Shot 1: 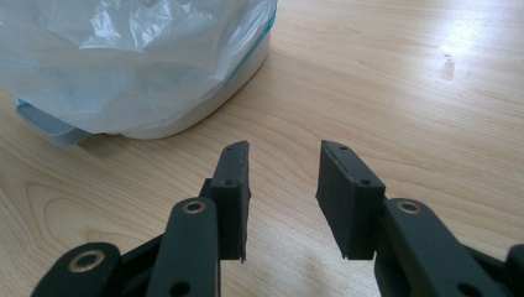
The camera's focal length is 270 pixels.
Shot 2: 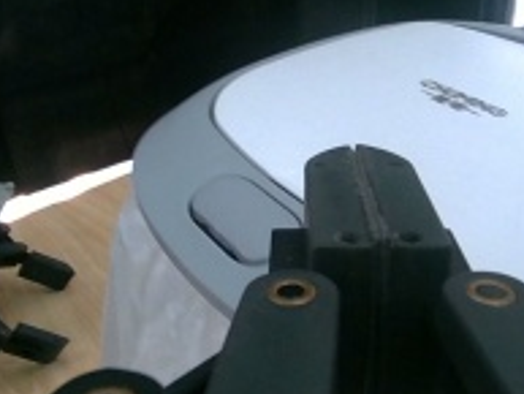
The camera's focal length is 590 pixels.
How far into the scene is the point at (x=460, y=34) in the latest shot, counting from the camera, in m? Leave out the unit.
0.27
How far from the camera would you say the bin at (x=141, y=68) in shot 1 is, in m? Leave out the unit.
0.13
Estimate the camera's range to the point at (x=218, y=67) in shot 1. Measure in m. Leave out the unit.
0.16
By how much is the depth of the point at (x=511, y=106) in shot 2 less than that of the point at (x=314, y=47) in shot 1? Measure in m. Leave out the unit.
0.06
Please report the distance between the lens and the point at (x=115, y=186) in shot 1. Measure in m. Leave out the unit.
0.18
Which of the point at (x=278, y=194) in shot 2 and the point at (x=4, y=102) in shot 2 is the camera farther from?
point at (x=4, y=102) in shot 2
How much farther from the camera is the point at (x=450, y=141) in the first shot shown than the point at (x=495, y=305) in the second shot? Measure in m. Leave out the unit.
0.11
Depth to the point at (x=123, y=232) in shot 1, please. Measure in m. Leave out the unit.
0.16
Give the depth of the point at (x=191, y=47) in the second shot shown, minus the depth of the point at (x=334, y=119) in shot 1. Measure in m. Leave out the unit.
1.34
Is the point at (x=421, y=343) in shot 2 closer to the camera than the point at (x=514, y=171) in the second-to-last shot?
yes
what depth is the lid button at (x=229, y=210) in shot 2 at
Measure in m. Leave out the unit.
0.18
